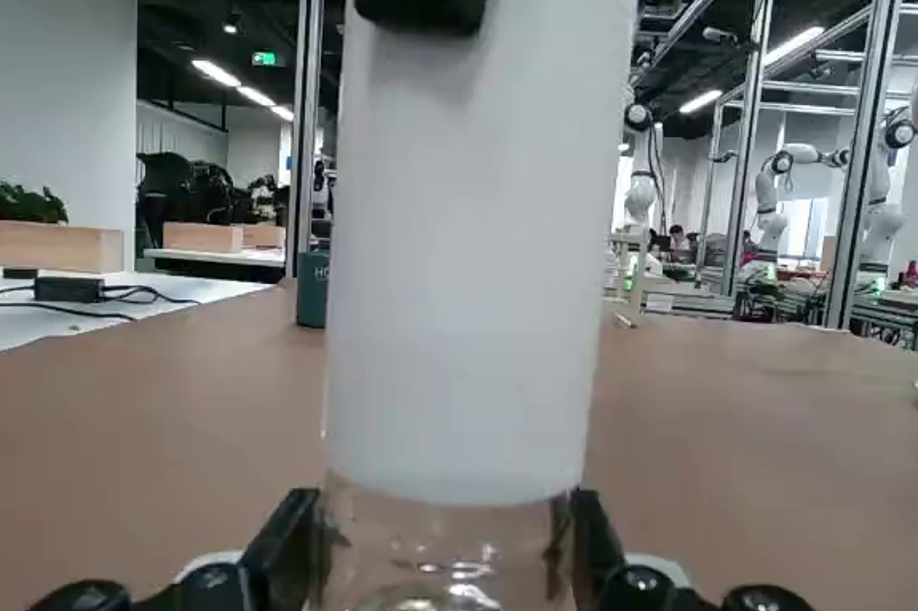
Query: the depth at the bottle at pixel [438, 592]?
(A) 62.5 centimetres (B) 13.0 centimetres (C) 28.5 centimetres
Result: (B)
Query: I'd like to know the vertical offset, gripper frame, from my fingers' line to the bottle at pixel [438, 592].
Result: 0.5 centimetres down
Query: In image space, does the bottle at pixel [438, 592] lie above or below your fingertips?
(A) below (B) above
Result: (A)
